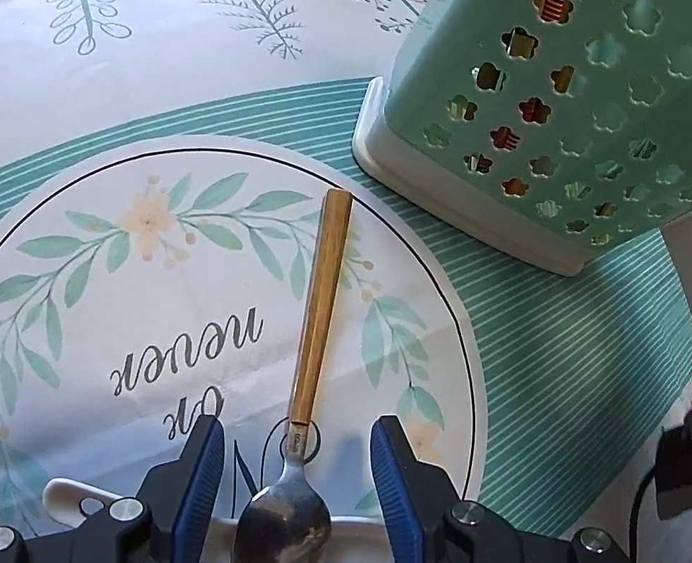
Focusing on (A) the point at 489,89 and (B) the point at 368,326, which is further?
(B) the point at 368,326

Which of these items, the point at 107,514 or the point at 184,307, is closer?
the point at 107,514

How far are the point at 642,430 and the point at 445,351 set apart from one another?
14.5 cm

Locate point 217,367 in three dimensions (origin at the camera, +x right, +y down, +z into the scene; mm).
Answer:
(-39, 26, 130)

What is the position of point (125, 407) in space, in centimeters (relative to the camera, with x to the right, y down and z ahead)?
(-6.6, 3.7, 11.6)

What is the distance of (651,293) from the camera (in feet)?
0.75

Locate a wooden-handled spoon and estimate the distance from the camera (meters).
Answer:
(293, 463), 0.125 meters

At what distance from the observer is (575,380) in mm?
182

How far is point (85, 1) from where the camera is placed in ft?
0.52

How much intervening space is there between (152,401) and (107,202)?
70mm

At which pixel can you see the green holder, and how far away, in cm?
(579, 84), 10.3 cm

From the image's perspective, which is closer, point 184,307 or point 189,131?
point 184,307

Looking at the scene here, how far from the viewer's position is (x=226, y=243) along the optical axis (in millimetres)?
143

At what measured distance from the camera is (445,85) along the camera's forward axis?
0.413ft

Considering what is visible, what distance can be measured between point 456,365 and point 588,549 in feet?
0.33

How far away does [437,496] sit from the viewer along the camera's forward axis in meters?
0.08

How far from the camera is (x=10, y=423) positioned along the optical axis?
0.10 m

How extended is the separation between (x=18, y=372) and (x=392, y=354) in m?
0.13

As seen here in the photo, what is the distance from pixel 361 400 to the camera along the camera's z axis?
143mm

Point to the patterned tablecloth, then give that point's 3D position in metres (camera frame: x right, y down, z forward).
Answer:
(166, 70), at (-0.072, -0.090, 0.158)
